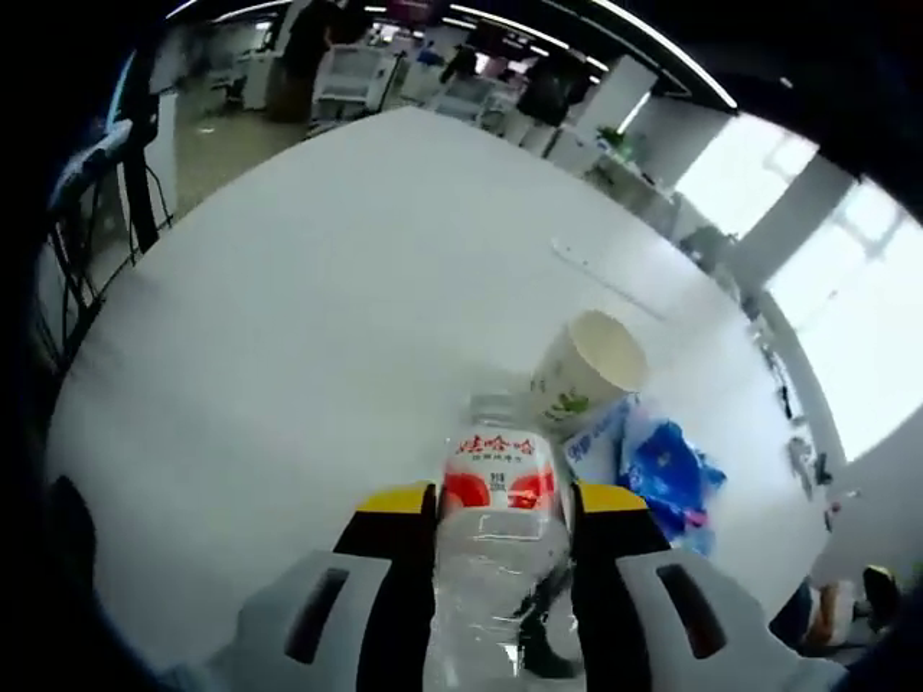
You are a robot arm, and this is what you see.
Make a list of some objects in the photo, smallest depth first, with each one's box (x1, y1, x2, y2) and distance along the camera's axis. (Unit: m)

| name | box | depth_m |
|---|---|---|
| white paper cup | [529, 310, 648, 434] | 0.179 |
| blue plastic wrapper | [564, 395, 727, 554] | 0.231 |
| green potted plant | [597, 125, 624, 150] | 2.518 |

